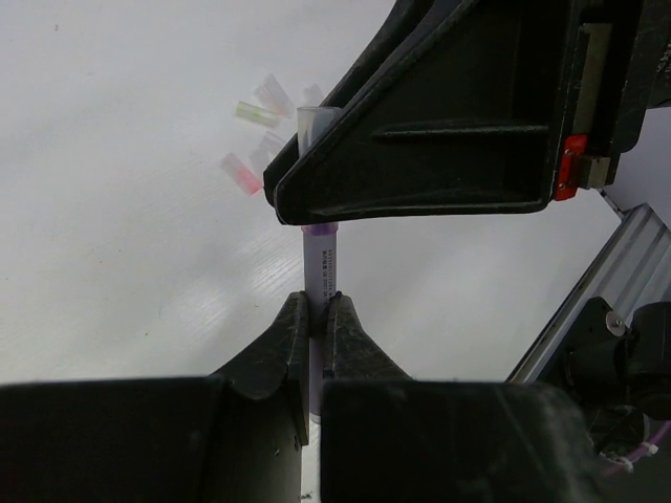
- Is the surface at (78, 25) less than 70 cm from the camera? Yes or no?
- yes
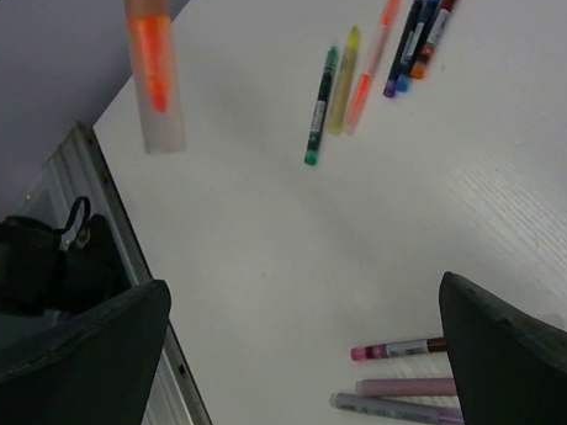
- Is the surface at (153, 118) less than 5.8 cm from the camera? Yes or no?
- no
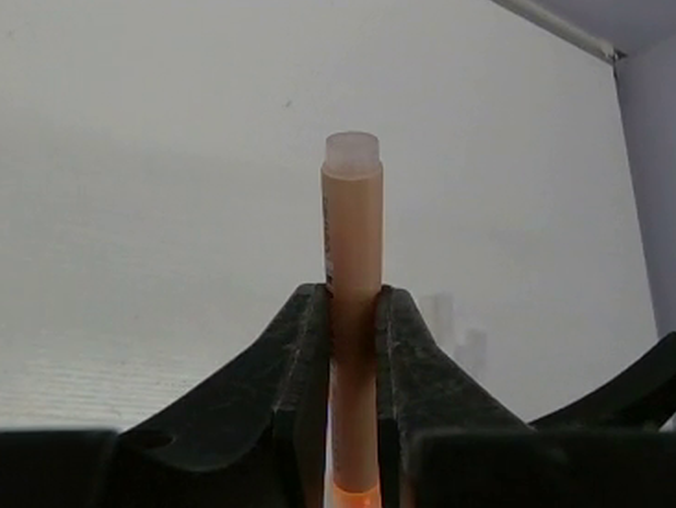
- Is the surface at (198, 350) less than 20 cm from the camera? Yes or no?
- no
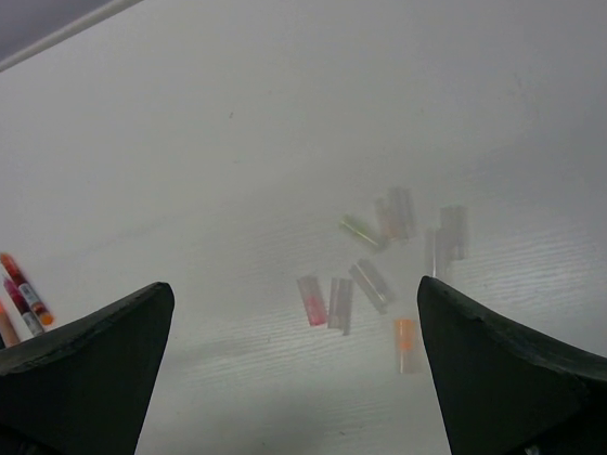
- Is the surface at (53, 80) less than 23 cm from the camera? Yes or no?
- no
